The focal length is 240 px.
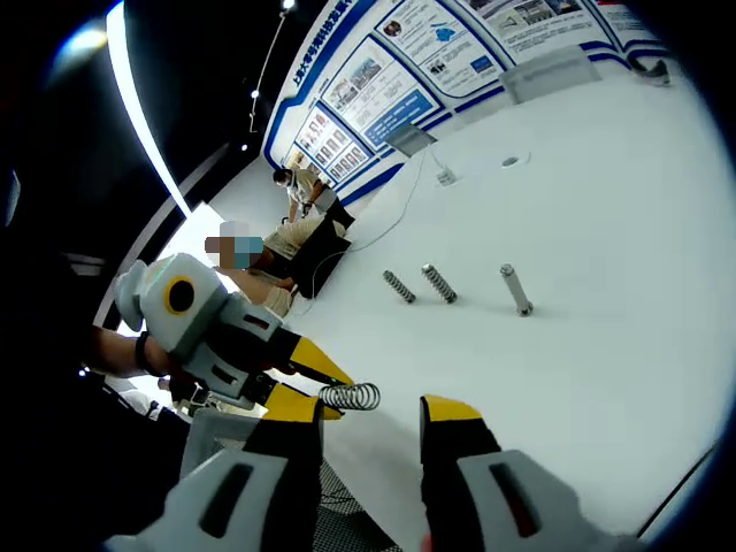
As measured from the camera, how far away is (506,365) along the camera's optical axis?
175 millimetres

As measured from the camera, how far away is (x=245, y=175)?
13.229 feet

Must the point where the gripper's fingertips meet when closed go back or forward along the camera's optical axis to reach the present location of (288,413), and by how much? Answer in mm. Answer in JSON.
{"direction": "back", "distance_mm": 38}

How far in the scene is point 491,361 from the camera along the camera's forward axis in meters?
0.188

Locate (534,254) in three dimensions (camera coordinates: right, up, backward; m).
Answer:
(0.179, 0.034, -0.225)

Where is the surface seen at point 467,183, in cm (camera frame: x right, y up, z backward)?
(20.6, 22.1, -46.5)

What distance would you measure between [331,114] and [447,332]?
3174mm

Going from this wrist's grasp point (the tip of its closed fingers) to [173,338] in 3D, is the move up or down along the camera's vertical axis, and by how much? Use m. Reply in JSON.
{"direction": "up", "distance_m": 0.023}

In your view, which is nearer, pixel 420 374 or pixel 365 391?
pixel 365 391

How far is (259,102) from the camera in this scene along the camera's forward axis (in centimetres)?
273.0

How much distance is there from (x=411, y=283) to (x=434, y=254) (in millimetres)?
61

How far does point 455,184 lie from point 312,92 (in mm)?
2935

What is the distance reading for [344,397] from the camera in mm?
131

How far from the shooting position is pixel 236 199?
13.025 ft

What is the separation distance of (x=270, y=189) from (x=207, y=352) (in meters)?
4.979

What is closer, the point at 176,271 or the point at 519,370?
the point at 176,271

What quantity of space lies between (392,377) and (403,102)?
2551 mm

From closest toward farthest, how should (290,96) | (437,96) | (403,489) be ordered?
(403,489)
(437,96)
(290,96)

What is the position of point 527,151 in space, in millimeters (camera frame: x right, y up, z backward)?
(321, 279, -370)

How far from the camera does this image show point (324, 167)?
3.488 m

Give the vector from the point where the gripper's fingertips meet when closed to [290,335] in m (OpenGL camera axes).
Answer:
(-0.062, 0.026, -0.036)

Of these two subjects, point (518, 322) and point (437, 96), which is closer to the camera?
point (518, 322)

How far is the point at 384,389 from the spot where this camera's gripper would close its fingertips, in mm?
143

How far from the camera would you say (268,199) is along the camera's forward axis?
14.033 feet

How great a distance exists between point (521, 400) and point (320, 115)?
344.5cm

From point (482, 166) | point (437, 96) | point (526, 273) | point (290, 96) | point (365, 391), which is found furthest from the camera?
point (290, 96)

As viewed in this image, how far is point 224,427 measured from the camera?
246 millimetres
